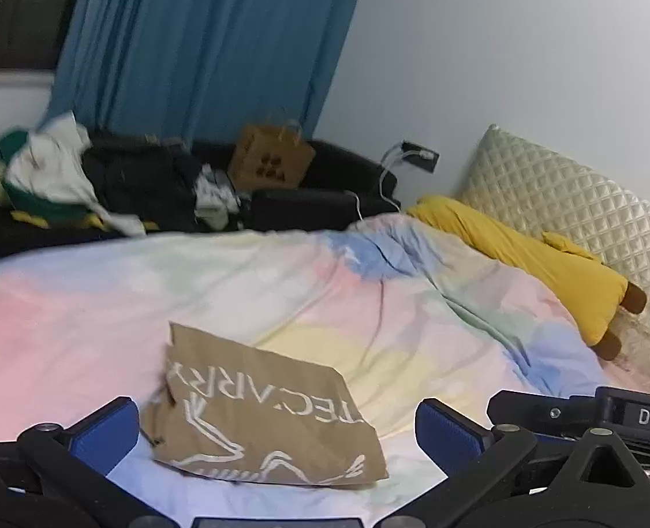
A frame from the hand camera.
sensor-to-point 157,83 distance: 1.60 m
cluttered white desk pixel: not in this picture
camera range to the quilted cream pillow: 1.30 m
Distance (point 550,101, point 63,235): 1.71 m
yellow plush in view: true
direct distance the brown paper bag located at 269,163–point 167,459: 1.58 m
